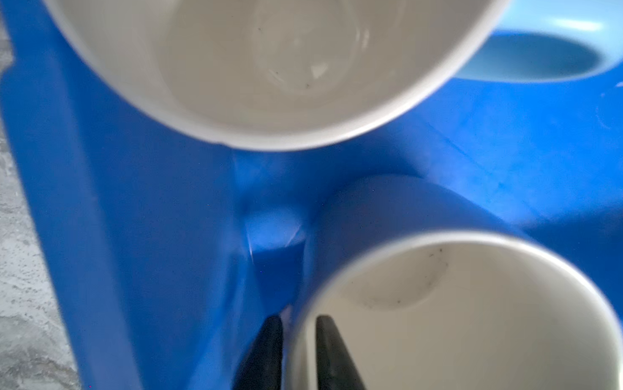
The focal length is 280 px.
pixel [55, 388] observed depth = 204mm
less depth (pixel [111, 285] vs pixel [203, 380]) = pixel [111, 285]
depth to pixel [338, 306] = 155mm
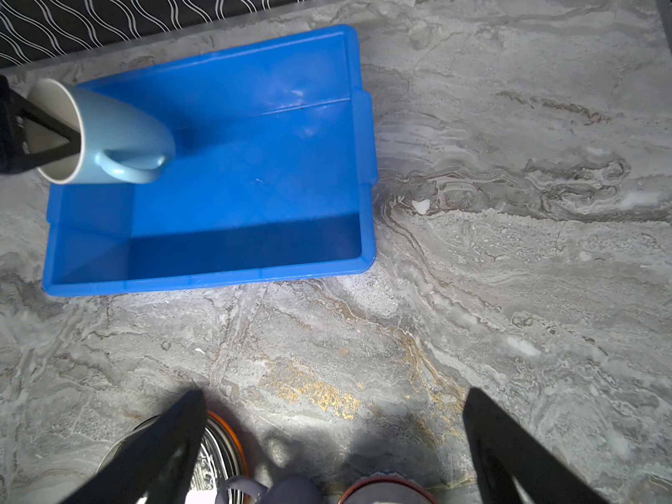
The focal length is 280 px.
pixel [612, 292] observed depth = 297mm
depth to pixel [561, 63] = 340mm
